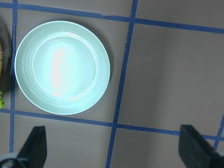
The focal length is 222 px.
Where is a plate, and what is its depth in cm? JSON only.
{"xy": [62, 67], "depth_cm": 47.1}
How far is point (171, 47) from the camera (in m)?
0.456
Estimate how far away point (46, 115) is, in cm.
51.2
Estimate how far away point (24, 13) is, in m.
0.452
